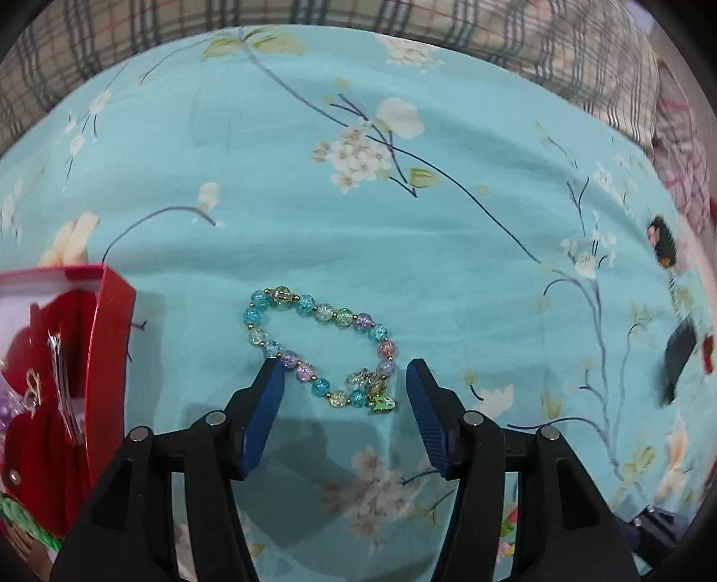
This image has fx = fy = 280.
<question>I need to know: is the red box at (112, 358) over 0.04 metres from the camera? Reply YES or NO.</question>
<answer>YES</answer>
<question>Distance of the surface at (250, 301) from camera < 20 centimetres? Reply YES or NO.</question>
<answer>YES</answer>
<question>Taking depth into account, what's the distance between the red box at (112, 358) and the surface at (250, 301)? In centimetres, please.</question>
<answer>7.4 centimetres</answer>
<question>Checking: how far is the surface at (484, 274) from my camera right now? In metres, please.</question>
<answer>0.142 metres</answer>
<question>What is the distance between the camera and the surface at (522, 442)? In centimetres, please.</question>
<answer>6.5 centimetres</answer>
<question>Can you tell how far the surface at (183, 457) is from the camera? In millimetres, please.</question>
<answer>61 millimetres</answer>
